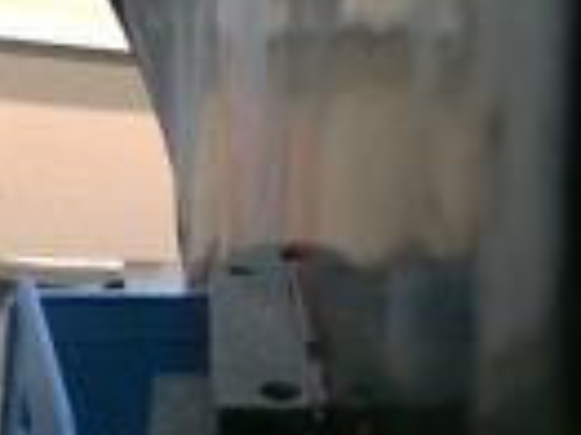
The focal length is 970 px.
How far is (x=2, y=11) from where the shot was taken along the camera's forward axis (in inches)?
54.50

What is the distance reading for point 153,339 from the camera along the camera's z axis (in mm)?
244

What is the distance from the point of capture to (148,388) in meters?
0.249

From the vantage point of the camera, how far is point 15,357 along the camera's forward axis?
22.0 cm

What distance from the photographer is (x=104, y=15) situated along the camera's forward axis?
4.819ft

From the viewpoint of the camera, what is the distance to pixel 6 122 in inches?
57.59
